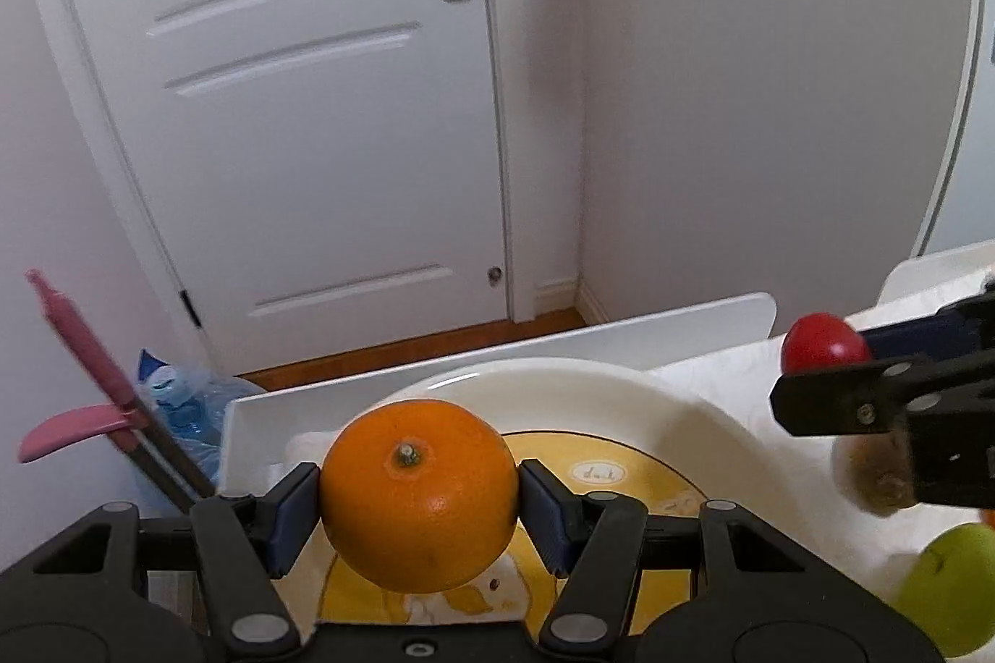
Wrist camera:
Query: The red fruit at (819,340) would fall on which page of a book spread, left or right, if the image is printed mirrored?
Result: Left
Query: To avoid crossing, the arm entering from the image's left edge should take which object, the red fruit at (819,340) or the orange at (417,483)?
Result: The orange
